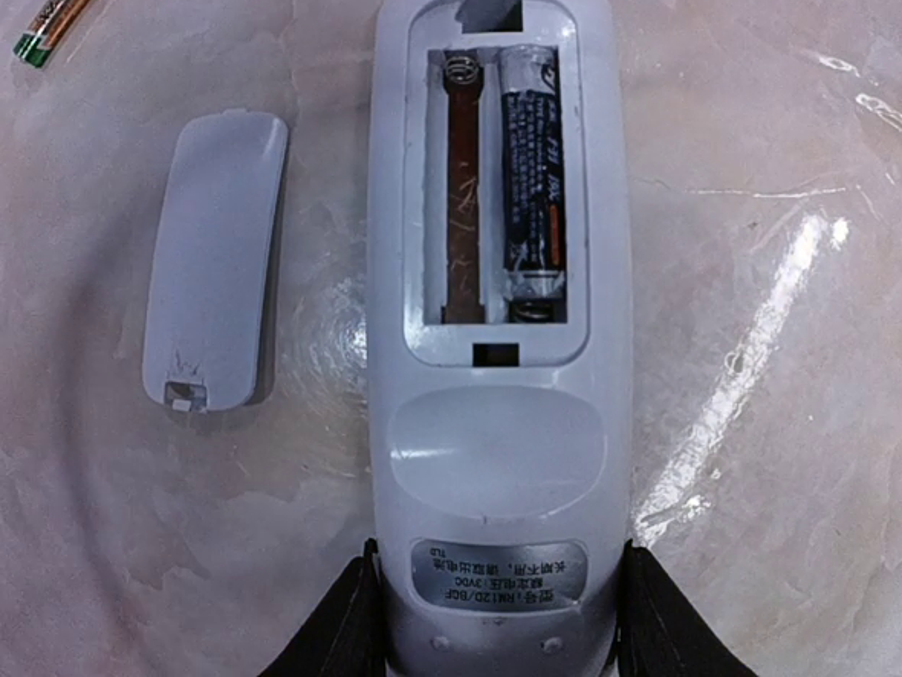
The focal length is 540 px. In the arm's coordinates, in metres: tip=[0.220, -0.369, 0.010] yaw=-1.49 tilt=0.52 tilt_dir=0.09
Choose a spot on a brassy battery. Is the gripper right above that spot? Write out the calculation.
Brassy battery: pixel (69, 2)
Spot straight below the gripper: (497, 578)
Gap right in the picture ≈ -0.113 m
Gap up in the picture ≈ 0.138 m
Picture right, in the arm's axes = (cos(yaw), sin(yaw)) = (cos(-1.49), sin(-1.49)) = (0.081, -0.997)
Picture up, in the arm's axes = (-sin(yaw), cos(yaw)) = (0.997, 0.081)
Move = gap right × picture right + gap up × picture up = -0.113 × (0.081, -0.997) + 0.138 × (0.997, 0.081) = (0.128, 0.124) m
Goal = tip + move = (0.220, -0.369) + (0.128, 0.124) = (0.348, -0.245) m
Distance to move = √(0.128² + 0.124²) = 0.178 m
Lined up (within 0.02 m)? 0.178 ≥ 0.02, so no
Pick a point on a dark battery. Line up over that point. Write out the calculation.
Dark battery: pixel (534, 187)
Spot straight below the gripper: (497, 578)
Gap right in the picture ≈ 0.007 m
Gap up in the picture ≈ 0.068 m
Picture right, in the arm's axes = (cos(yaw), sin(yaw)) = (cos(-1.49), sin(-1.49)) = (0.081, -0.997)
Picture up, in the arm's axes = (-sin(yaw), cos(yaw)) = (0.997, 0.081)
Move = gap right × picture right + gap up × picture up = 0.007 × (0.081, -0.997) + 0.068 × (0.997, 0.081) = (0.068, -0.001) m
Goal = tip + move = (0.220, -0.369) + (0.068, -0.001) = (0.288, -0.370) m
Distance to move = √(0.068² + (-0.001)²) = 0.068 m
Lined up already (within 0.02 m)? 0.068 ≥ 0.02, so no
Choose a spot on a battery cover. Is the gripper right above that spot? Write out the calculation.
Battery cover: pixel (214, 274)
Spot straight below the gripper: (497, 578)
Gap right in the picture ≈ -0.053 m
Gap up in the picture ≈ 0.059 m
Picture right, in the arm's axes = (cos(yaw), sin(yaw)) = (cos(-1.49), sin(-1.49)) = (0.081, -0.997)
Picture up, in the arm's axes = (-sin(yaw), cos(yaw)) = (0.997, 0.081)
Move = gap right × picture right + gap up × picture up = -0.053 × (0.081, -0.997) + 0.059 × (0.997, 0.081) = (0.055, 0.058) m
Goal = tip + move = (0.220, -0.369) + (0.055, 0.058) = (0.275, -0.311) m
Distance to move = √(0.055² + 0.058²) = 0.080 m
Lined up (within 0.02 m)? 0.080 ≥ 0.02, so no
